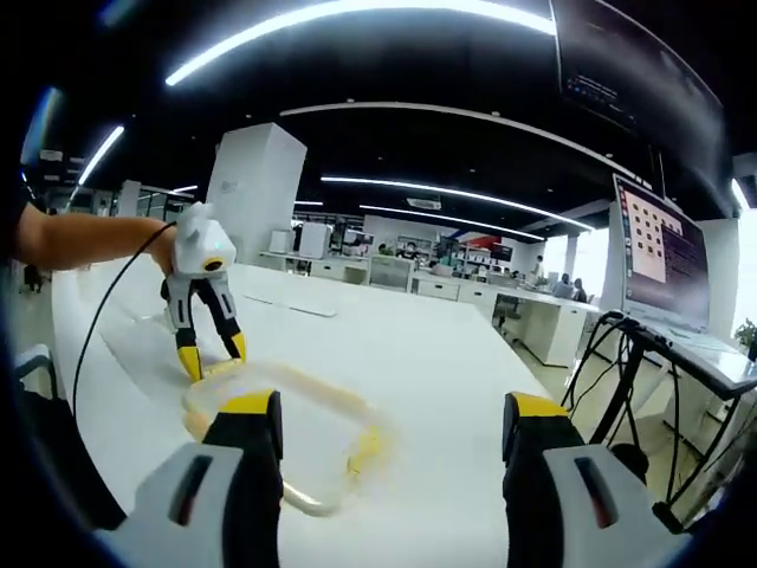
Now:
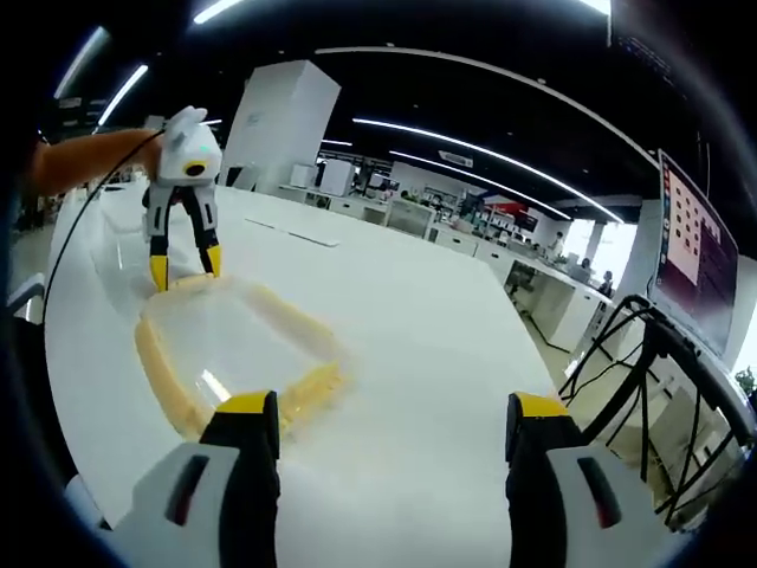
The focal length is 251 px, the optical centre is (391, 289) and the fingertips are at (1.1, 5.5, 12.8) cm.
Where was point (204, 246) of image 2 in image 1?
[227, 334]
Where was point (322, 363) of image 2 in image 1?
[362, 427]
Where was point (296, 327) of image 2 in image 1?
[332, 400]
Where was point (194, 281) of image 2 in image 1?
[224, 367]
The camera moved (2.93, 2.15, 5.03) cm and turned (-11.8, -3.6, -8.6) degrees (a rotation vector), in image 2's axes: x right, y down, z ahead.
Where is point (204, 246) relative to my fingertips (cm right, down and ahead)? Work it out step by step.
Match in image 1: (227, 334)
Lens distortion: too large to triangulate
Depth ≈ 22.6 cm
Right of the camera ≈ -21.6 cm
Down from the camera ≈ -5.0 cm
From the fingertips = (right, down, depth) − fingertips = (-21.6, -5.0, 22.6) − (1.1, 5.5, 12.8) = (-22.7, -10.5, 9.8) cm
Would the fingertips close on that exact spot? no
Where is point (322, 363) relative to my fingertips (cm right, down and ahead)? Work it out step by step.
Match in image 1: (362, 427)
Lens distortion: large, but it has little effect on this depth
With the camera's turn undone = (362, 427) rotated by (11.8, 3.6, 8.6) degrees = (365, 361)
Shift in x = 365 − 322 = 43 px
Pixels from centre = 365 − 391 = -26 px
Depth = (focal length × move right − pixels from centre × move ahead) ÷ shift = (251 × 2.93 − (-26) × 5.03) ÷ 43 = (735.43 − (-130.78)) ÷ 43 = 866.21 ÷ 43 = 20.1 cm
Right of the camera ≈ -5.9 cm
Down from the camera ≈ 6.3 cm
From the fingertips = (right, down, depth) − fingertips = (-5.9, 6.3, 20.1) − (1.1, 5.5, 12.8) = (-7.0, 0.8, 7.3) cm
Would the fingertips close on that exact spot? no
